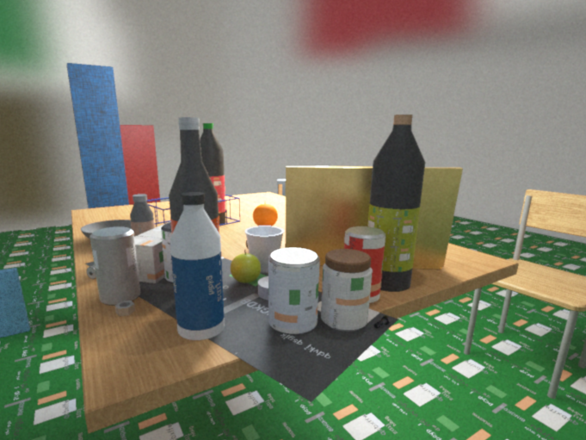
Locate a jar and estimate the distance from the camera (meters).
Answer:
(346, 289), 0.481 meters

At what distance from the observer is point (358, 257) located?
501 millimetres

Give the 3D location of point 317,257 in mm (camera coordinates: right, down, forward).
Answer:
(35, 55, 490)

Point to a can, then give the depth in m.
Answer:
[115, 264], 0.539 m

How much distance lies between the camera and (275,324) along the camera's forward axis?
1.608ft

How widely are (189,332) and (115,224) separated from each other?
64.3 centimetres

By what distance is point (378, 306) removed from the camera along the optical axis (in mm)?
581

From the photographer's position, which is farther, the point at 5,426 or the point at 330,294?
the point at 5,426

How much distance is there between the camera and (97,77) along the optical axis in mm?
1661

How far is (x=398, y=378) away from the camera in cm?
165.4

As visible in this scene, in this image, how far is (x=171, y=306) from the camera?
562mm

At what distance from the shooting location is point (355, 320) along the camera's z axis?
49.4 cm

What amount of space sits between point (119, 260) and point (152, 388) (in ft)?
0.791

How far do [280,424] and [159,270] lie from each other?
1033 millimetres

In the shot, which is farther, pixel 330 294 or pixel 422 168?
pixel 422 168

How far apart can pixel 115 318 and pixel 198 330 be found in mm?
157

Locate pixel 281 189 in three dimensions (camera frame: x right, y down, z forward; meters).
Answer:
(-0.074, -0.191, 2.235)

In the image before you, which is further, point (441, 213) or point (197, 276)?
point (441, 213)

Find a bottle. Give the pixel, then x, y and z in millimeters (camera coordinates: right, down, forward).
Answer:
[197, 271], at (-126, 69, 445)

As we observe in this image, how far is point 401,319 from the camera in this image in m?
2.196
